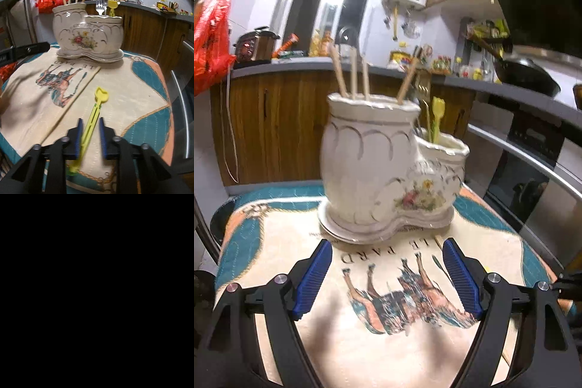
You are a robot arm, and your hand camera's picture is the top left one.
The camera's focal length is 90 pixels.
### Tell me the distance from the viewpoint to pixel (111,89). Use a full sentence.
In camera coordinates, pixel (111,89) has a depth of 17.0 cm.

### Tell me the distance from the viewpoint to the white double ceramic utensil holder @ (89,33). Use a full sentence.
In camera coordinates, the white double ceramic utensil holder @ (89,33) has a depth of 16.1 cm.

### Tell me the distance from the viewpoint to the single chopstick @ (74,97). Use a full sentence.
In camera coordinates, the single chopstick @ (74,97) has a depth of 15.7 cm.

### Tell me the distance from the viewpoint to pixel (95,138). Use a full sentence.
In camera coordinates, pixel (95,138) has a depth of 11.4 cm.

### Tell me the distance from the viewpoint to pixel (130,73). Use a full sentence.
In camera coordinates, pixel (130,73) has a depth of 20.2 cm.

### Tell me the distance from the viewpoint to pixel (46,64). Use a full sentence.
In camera coordinates, pixel (46,64) has a depth of 22.8 cm.

